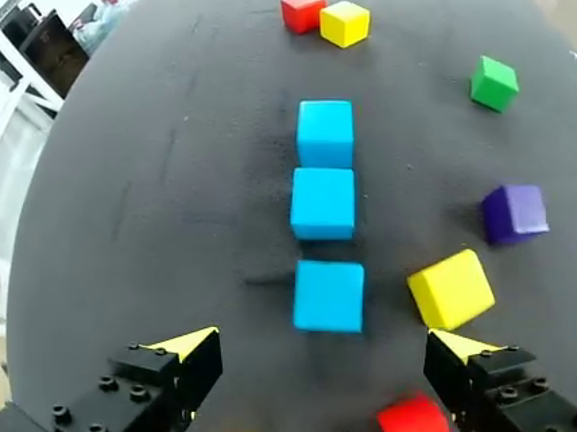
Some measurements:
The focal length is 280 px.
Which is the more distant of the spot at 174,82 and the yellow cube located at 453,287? The spot at 174,82.
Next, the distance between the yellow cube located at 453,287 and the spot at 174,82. Approx. 26 cm.
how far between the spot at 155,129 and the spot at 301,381 Approx. 21 cm.
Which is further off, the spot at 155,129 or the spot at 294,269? The spot at 155,129.
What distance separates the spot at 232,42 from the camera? Approx. 23 cm.
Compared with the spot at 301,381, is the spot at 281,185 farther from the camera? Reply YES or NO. YES.
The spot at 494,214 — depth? Approx. 14 cm.
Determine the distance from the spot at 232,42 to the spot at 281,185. Approx. 17 cm.
